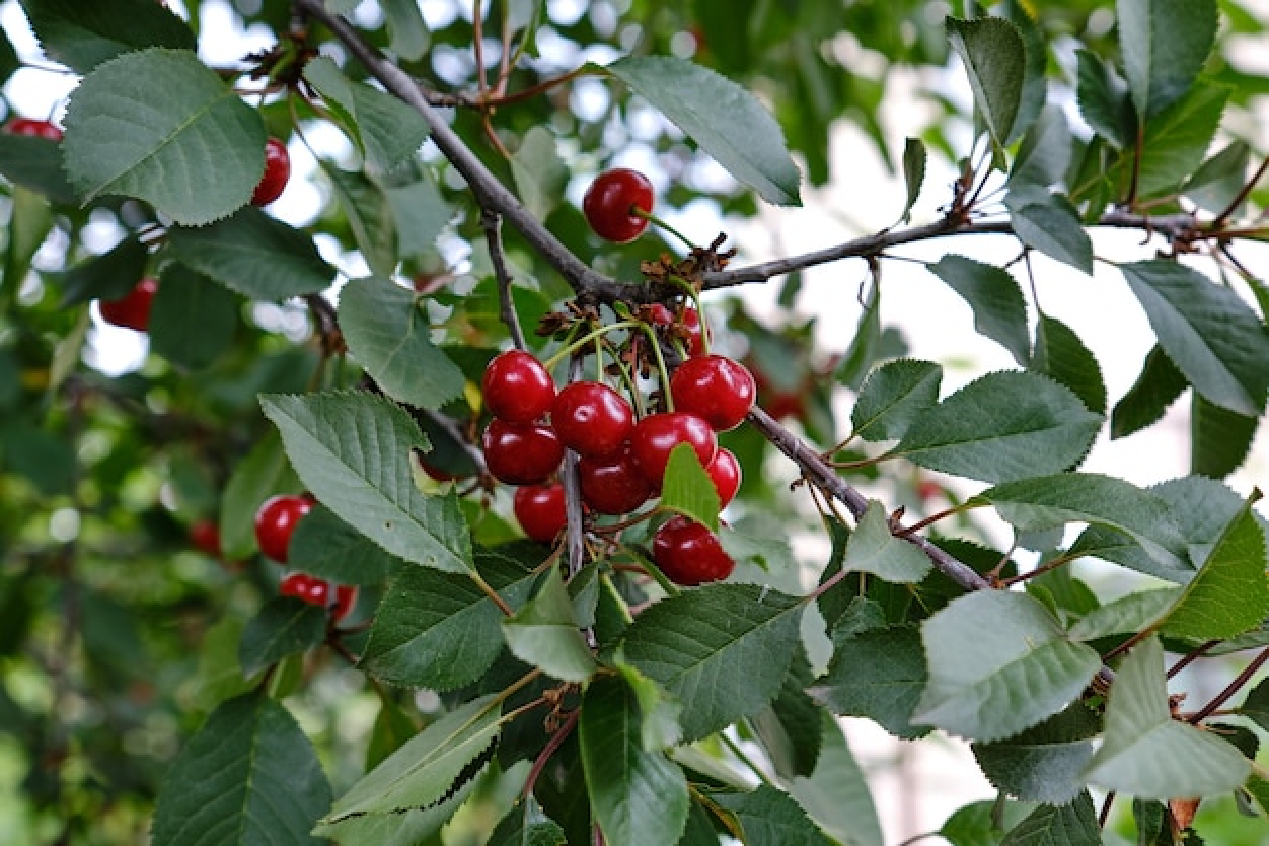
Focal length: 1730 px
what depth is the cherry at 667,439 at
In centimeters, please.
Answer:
38.5 cm
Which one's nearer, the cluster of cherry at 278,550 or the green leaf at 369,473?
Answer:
the green leaf
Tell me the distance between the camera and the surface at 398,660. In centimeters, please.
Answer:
38.4 cm
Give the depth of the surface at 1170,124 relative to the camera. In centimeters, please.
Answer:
51.7 cm
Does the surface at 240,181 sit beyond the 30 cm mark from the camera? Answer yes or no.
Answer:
yes
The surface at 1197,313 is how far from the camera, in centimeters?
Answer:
48.6 cm
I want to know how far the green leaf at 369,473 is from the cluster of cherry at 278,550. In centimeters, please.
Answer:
17.5 cm
